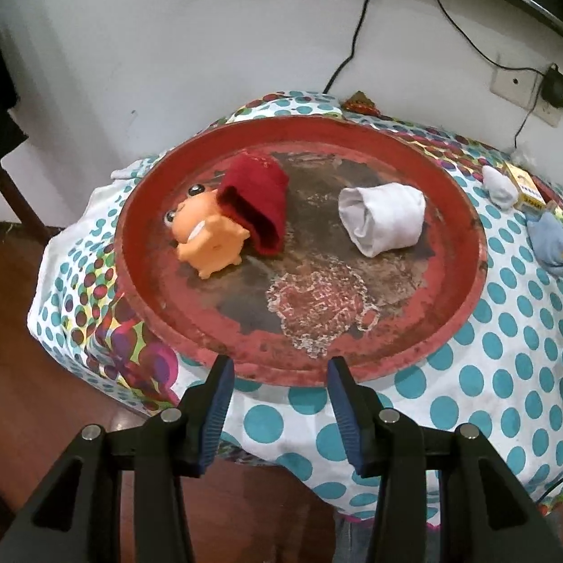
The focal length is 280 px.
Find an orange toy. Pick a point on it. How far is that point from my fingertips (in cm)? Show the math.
Where the fingertips would meet: at (278, 360), depth ≈ 13.1 cm
Orange toy: at (210, 240), depth ≈ 18.3 cm
Ahead = object depth - fingertip depth = 18.3 - 13.1 = 5.2 cm
Right of the fingertips ≈ -4.7 cm
Down from the fingertips ≈ -6.7 cm
Straight-line distance = sqrt(ahead^2 + right^2 + down^2) = sqrt(5.2^2 + (-4.7)^2 + (-6.7)^2) = 9.7 cm
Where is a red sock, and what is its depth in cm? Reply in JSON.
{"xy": [252, 189], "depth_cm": 19.2}
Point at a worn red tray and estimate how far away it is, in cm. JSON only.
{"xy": [285, 313], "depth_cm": 19.6}
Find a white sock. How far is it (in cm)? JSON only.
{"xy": [382, 217], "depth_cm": 18.9}
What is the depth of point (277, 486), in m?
0.621
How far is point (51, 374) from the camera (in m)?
0.790
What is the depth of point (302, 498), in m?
0.596
